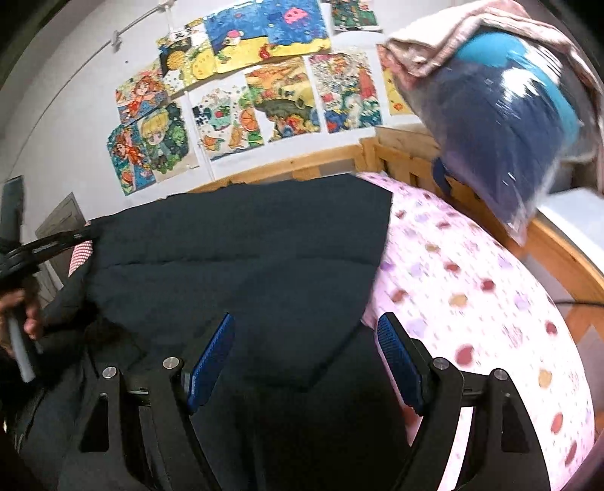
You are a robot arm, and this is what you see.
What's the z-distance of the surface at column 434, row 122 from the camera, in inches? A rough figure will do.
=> It's roughly 13in from the lens.
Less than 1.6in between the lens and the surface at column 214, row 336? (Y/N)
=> N
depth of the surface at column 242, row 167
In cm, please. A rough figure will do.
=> Roughly 97cm.
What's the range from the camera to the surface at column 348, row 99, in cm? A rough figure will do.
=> It's 88cm away.
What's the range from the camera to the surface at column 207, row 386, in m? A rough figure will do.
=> The depth is 0.07m.
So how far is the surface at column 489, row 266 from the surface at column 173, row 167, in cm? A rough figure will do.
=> Approximately 116cm.
